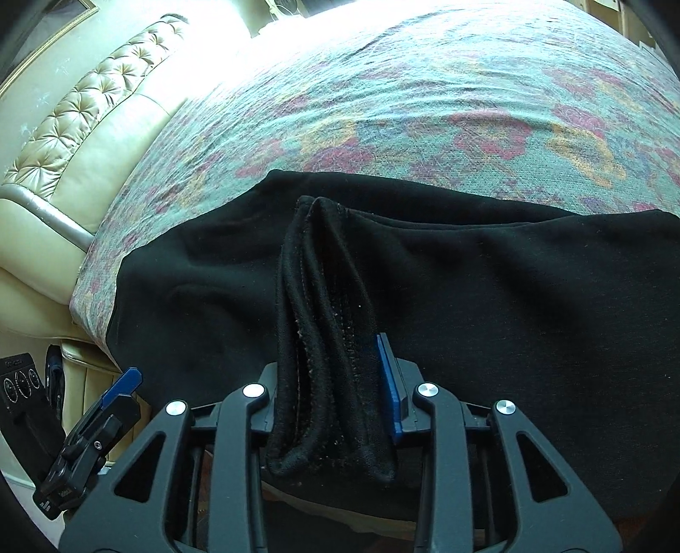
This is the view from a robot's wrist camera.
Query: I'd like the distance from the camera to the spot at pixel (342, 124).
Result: 27.9 centimetres
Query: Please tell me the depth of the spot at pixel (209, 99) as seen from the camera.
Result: 71.2 centimetres
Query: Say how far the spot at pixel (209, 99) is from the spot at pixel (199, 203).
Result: 70.4 centimetres
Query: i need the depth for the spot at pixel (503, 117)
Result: 19.7 centimetres
